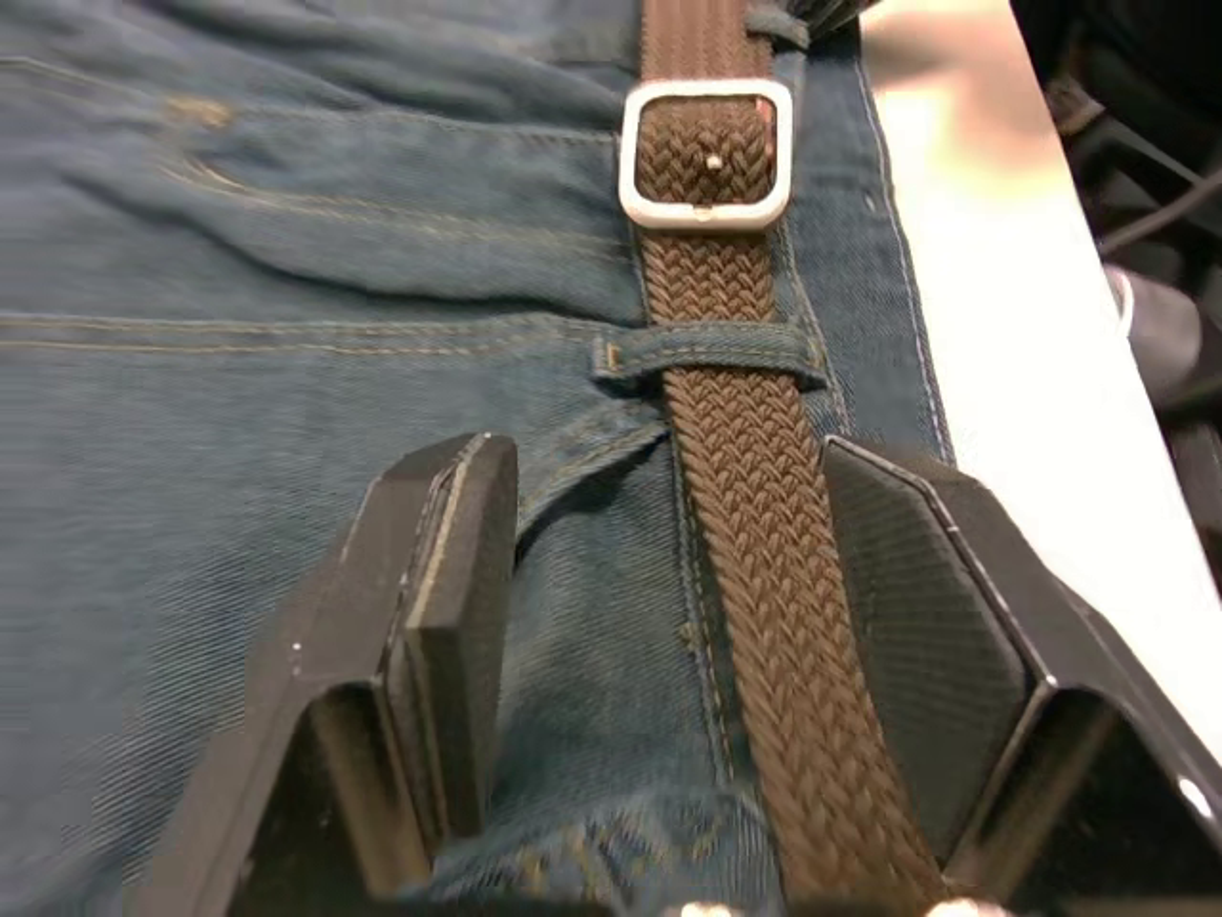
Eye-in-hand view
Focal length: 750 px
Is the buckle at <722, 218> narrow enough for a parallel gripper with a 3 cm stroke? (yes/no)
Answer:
No
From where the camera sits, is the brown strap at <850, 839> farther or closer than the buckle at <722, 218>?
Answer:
closer
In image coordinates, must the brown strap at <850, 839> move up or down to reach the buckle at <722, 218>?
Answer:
up
